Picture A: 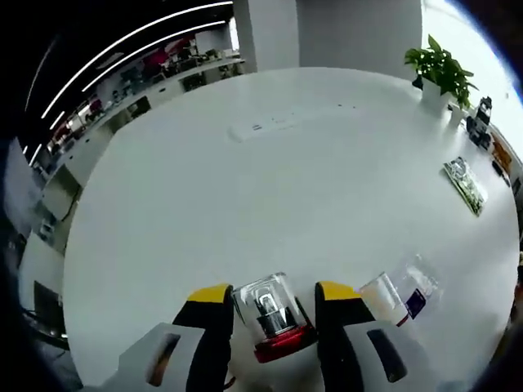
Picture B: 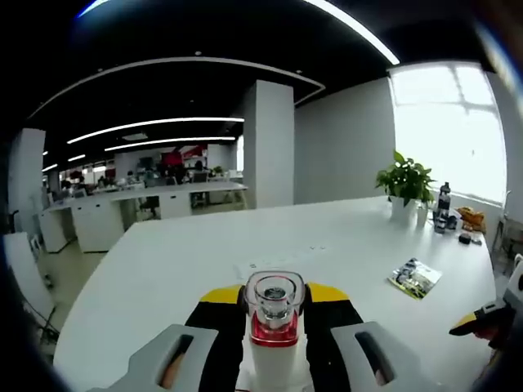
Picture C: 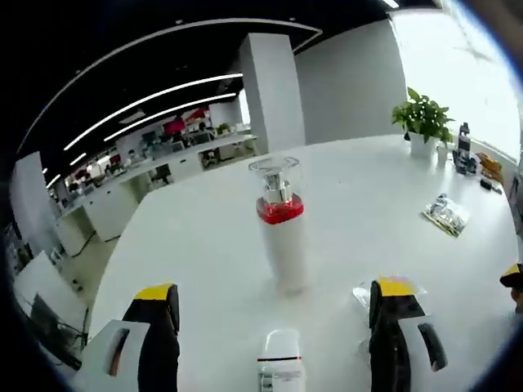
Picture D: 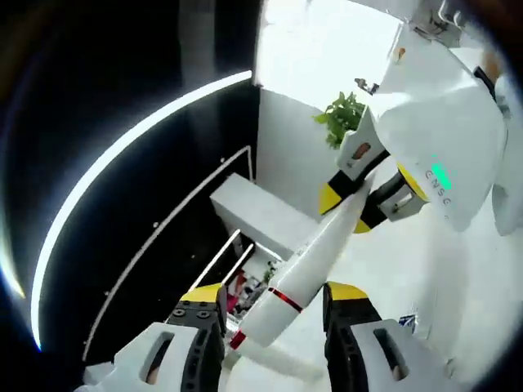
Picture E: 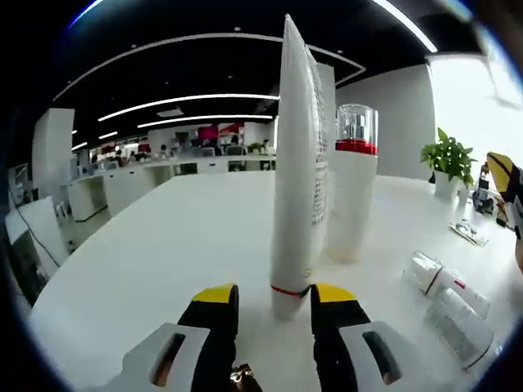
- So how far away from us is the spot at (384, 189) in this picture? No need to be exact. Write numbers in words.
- Five hundred seventy-two millimetres.
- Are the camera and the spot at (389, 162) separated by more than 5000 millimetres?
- No.
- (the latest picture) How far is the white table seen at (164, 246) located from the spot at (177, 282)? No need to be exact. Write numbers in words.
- Seventy-nine millimetres.
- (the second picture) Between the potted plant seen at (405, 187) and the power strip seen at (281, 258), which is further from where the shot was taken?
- The potted plant.
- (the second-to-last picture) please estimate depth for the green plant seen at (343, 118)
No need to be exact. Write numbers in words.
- Seven hundred forty-five millimetres.
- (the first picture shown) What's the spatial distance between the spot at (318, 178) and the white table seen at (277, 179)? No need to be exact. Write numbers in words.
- Forty-five millimetres.
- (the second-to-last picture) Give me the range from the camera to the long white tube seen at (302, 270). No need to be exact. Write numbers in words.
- Ninety-seven millimetres.
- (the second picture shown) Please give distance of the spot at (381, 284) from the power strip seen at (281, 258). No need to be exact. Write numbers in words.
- Two hundred seventy-five millimetres.
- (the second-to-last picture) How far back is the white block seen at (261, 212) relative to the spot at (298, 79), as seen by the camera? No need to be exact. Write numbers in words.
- One thousand three hundred twelve millimetres.
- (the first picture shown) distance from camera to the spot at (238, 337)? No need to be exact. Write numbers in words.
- One hundred three millimetres.
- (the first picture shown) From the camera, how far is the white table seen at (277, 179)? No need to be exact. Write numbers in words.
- One hundred ninety-two millimetres.
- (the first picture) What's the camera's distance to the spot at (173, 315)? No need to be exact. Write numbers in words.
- One hundred twelve millimetres.
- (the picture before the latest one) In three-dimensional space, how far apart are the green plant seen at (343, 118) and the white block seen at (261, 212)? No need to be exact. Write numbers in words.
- Two thousand six hundred nineteen millimetres.
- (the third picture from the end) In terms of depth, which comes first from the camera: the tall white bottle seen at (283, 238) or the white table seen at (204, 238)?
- The tall white bottle.
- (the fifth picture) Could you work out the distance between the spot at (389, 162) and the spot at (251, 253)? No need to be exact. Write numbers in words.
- Two thousand nine hundred forty-eight millimetres.
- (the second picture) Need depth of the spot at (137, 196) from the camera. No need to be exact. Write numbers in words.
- One thousand seven hundred seventy-nine millimetres.
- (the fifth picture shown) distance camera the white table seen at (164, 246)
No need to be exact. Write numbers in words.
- One hundred ninety-six millimetres.
